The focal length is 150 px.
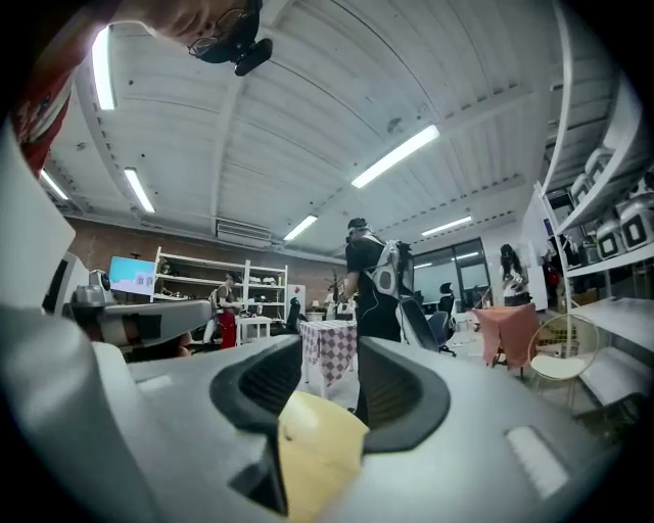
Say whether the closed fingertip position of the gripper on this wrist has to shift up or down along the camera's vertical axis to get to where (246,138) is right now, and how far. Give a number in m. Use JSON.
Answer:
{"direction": "up", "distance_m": 1.470}

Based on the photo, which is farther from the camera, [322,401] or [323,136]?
[323,136]

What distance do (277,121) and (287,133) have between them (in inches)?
7.33

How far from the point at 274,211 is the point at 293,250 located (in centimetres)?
167.2

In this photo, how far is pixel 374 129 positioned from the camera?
4.546ft

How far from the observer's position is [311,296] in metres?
4.656

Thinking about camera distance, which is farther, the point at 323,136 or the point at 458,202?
the point at 458,202

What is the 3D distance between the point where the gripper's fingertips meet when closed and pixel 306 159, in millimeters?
2217

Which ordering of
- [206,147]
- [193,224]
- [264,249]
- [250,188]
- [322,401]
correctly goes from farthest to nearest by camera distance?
[264,249] > [193,224] > [250,188] > [206,147] > [322,401]

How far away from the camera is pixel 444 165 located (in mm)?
1781

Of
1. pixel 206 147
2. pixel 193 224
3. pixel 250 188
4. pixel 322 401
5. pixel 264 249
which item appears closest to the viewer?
pixel 322 401

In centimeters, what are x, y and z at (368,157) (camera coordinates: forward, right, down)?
(180.0, 51.0, -136.1)

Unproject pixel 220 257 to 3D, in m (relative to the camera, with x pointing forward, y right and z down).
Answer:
(3.272, -2.673, -0.042)

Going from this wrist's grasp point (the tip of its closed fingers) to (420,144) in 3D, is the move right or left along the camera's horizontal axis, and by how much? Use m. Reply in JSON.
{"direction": "right", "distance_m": 0.910}

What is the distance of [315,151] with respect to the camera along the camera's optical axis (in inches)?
66.86

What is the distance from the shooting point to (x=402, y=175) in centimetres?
207.1

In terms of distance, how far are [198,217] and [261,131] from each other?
2427 millimetres

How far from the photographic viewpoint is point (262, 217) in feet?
10.140

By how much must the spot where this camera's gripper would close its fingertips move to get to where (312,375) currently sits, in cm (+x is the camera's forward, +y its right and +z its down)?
(161.2, -22.7, 145.9)

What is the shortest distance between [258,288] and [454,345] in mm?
4331

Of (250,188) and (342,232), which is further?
(342,232)

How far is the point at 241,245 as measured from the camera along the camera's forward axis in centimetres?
367.5

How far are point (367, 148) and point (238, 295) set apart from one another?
12.290 ft

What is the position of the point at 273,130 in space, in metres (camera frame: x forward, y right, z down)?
(1.351, -0.631, -1.441)

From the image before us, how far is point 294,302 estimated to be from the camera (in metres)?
3.210

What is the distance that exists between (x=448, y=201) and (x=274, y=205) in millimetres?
3501

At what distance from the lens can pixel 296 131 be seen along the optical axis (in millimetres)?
1403
